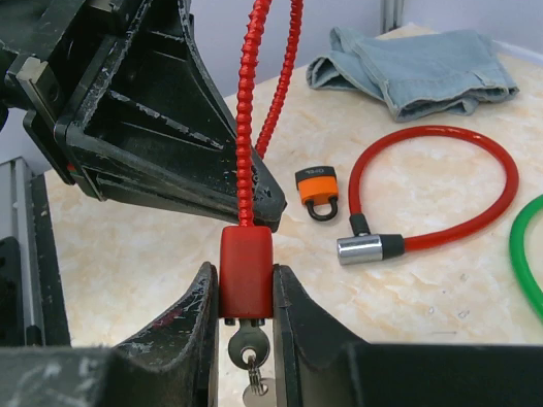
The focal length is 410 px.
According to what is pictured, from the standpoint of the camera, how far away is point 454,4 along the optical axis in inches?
27.52

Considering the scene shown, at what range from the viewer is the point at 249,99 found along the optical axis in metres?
0.143

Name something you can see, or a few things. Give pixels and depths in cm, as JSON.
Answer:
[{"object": "key", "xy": [247, 351], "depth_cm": 13.4}]

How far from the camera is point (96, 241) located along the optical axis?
1.537ft

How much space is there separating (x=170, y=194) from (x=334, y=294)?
0.242m

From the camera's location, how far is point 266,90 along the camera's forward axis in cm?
67.8

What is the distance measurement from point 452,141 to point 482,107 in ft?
0.290

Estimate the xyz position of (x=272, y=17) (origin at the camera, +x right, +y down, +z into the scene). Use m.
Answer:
(0.001, -0.323, 0.710)

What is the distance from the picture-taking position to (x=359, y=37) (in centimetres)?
65.2

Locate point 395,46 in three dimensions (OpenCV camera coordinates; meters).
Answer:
(0.198, -0.250, 0.654)

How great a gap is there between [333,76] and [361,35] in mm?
105

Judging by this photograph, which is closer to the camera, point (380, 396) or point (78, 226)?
point (380, 396)

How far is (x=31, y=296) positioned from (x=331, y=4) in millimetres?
678

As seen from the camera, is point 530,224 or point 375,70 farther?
point 375,70

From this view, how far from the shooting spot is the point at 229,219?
17.0cm

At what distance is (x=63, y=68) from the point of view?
145mm

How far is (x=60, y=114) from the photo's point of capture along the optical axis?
14.3 centimetres

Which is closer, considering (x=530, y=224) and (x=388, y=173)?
(x=530, y=224)
